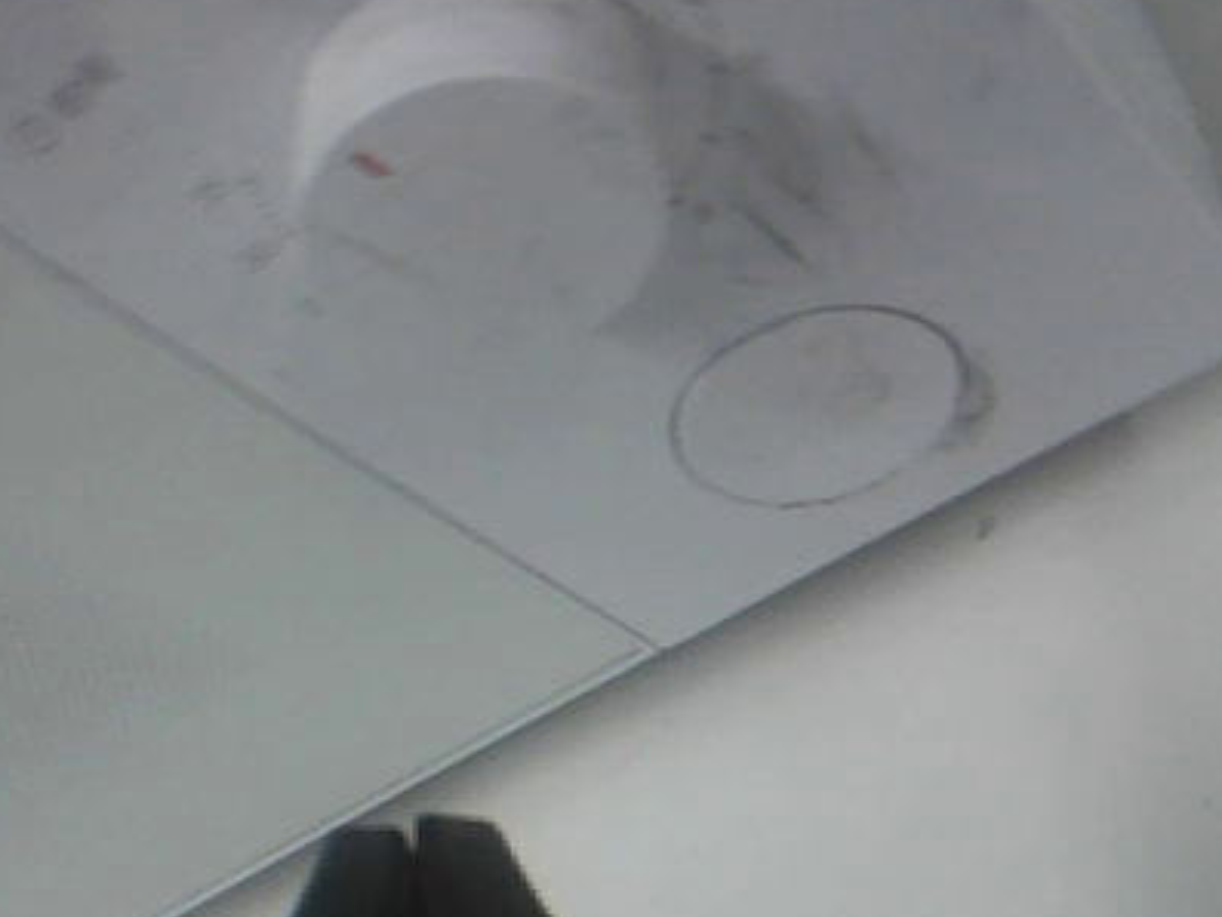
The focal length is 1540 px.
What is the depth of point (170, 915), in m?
0.308
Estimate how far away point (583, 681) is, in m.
0.241
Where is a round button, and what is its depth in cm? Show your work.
Pixel: (829, 407)
Edges: (691, 471), (949, 342)
Apparent span = sqrt((949 - 691)^2 + (471 - 342)^2) = 288 px
Real span ≈ 3.5 cm
Depth = focal length * real span / apparent span = 1540 * 3.5 / 288 = 18.7 cm
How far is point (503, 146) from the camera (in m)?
0.141
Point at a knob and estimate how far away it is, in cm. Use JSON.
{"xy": [481, 121], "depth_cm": 13.9}
